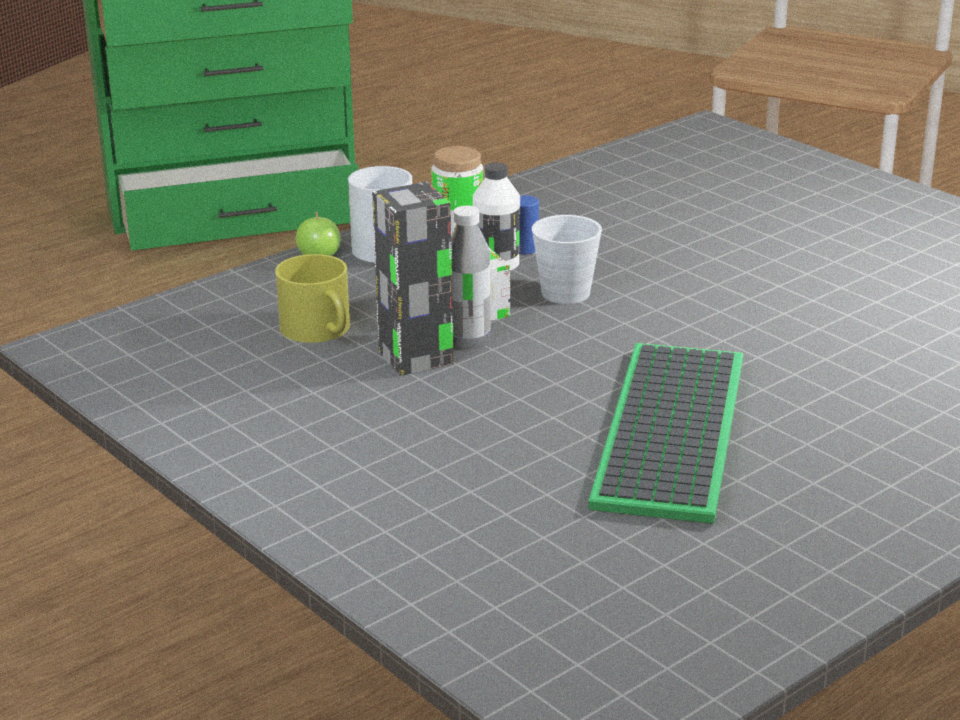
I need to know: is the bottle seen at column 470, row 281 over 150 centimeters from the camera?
yes
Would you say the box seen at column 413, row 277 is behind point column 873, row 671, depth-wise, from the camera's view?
no
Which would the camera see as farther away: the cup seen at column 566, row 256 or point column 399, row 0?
point column 399, row 0
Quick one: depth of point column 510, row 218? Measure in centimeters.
224 centimeters
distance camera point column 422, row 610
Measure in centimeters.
161 centimeters
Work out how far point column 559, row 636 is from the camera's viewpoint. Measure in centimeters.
157 centimeters
